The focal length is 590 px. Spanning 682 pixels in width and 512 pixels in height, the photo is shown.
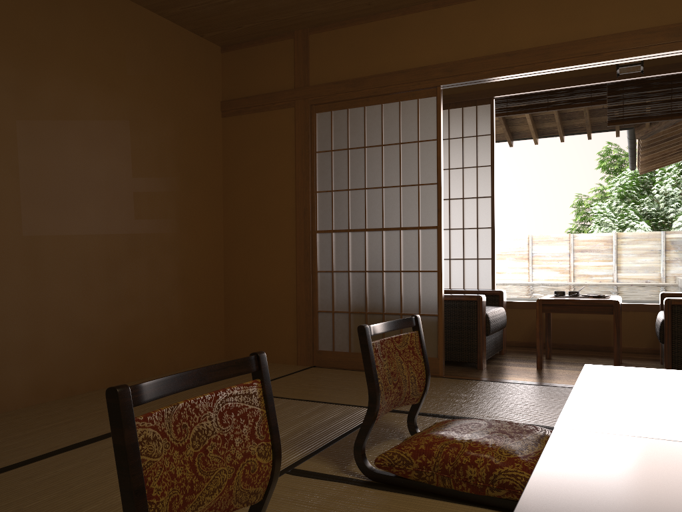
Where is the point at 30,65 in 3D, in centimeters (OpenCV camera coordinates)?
(-170, -111, 323)

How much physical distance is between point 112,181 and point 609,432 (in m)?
3.27

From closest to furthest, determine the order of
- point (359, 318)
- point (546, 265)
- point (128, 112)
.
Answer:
1. point (128, 112)
2. point (359, 318)
3. point (546, 265)

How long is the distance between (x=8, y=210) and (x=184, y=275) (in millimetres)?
1398

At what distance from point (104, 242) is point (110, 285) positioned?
28cm

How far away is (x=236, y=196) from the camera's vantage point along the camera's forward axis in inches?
184

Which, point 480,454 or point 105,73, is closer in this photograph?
point 480,454

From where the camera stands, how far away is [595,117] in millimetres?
6394

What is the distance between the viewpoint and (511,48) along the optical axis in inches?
146

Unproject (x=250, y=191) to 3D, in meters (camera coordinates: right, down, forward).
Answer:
(-0.71, -0.60, 4.62)

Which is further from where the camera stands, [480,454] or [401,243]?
[401,243]

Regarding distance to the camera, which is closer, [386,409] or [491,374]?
[386,409]

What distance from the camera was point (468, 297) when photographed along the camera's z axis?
4210 millimetres

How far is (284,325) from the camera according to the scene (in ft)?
14.7

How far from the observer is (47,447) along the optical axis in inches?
97.9

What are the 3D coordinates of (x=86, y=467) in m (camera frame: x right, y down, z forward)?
(-0.96, 0.76, 2.23)

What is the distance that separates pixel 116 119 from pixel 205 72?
1.04 m

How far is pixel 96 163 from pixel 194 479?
2.90 meters

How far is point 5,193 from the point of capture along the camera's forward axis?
3105 millimetres

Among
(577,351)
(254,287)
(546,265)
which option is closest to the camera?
(254,287)

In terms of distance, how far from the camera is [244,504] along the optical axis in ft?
4.58

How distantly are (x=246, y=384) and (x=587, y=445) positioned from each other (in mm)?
788

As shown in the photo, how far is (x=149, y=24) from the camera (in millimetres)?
4031
